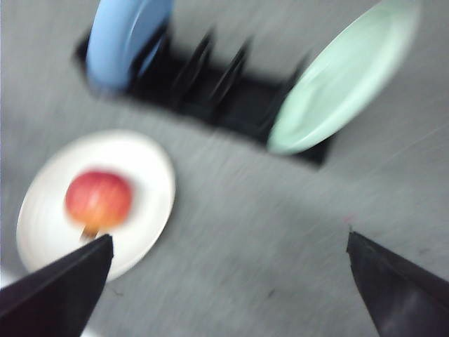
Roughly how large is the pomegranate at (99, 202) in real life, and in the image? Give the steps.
Physical size ≈ 7.4 cm
Opposite edges: (86, 171), (111, 228)
Size in the image = sqrt((111 - 86)^2 + (228 - 171)^2) = 62 px
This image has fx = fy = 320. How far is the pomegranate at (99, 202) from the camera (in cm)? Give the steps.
Distance = focal length * physical size / size in the image = 320 * 7.4 / 62 = 38.2 cm
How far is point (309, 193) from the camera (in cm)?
41.7
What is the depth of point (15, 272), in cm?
39.7
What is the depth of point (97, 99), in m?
0.53
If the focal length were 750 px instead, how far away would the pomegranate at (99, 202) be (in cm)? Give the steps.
Distance = focal length * physical size / size in the image = 750 * 7.4 / 62 = 89.5 cm
